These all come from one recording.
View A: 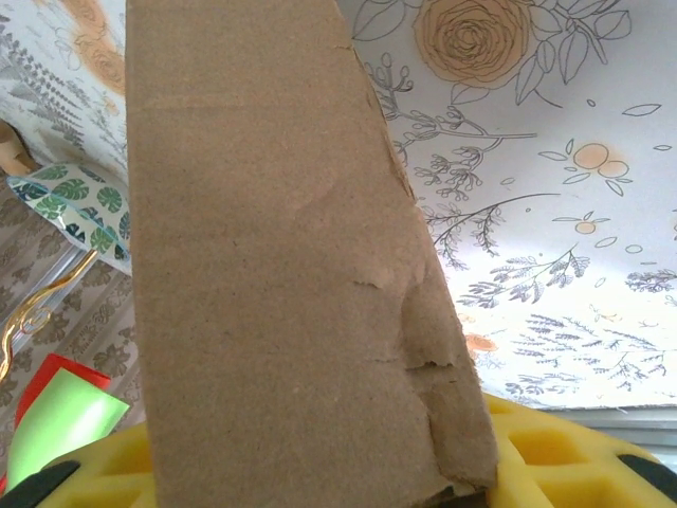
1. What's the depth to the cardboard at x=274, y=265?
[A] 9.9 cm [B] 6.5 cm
[B] 6.5 cm
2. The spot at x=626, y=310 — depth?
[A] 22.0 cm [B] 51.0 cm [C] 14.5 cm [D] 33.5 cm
[A] 22.0 cm
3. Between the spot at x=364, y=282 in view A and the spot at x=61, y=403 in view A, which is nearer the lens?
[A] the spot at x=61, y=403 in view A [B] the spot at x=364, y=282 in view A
[B] the spot at x=364, y=282 in view A
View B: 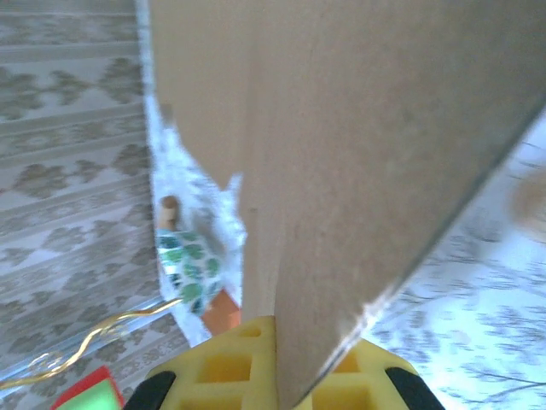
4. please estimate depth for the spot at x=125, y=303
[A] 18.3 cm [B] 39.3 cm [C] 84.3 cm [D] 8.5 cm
[C] 84.3 cm
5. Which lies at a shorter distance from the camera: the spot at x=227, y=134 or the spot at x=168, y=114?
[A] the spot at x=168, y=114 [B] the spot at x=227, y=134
[B] the spot at x=227, y=134
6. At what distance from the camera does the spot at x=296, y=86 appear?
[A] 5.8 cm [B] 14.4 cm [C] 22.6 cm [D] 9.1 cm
[C] 22.6 cm
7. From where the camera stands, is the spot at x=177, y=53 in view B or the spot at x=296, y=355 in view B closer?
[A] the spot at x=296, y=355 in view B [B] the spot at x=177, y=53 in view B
[A] the spot at x=296, y=355 in view B
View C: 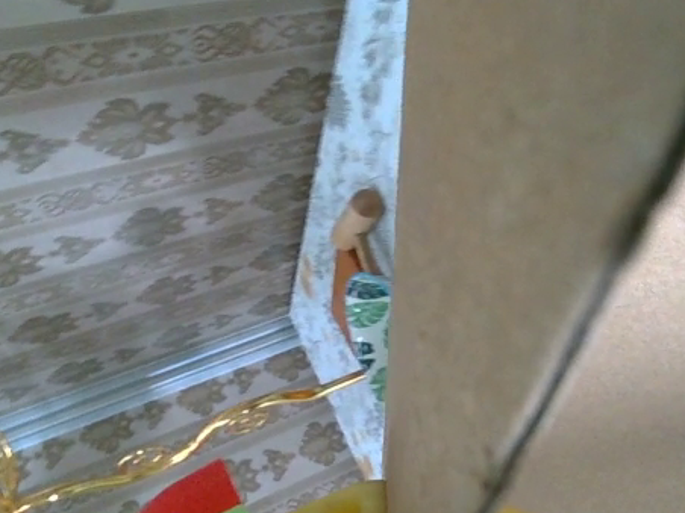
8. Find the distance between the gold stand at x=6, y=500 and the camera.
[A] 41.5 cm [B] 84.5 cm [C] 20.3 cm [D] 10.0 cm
[A] 41.5 cm
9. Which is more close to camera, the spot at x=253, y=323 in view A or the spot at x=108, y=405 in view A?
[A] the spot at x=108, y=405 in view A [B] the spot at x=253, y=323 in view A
[B] the spot at x=253, y=323 in view A
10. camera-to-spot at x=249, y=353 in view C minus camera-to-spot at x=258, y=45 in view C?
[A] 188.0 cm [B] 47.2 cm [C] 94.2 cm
[B] 47.2 cm
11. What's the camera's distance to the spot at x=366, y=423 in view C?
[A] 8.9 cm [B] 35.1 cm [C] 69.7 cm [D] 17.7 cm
[C] 69.7 cm
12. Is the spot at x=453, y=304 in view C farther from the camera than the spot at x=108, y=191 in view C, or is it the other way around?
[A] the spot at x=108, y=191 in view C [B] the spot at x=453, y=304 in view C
[A] the spot at x=108, y=191 in view C
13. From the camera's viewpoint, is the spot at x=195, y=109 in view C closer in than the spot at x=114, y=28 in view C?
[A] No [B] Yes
[A] No
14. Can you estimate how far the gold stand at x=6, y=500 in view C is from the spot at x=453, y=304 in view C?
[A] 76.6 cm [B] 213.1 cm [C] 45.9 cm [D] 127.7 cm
[C] 45.9 cm
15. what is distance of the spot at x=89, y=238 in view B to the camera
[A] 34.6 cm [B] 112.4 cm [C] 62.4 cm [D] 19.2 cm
[C] 62.4 cm
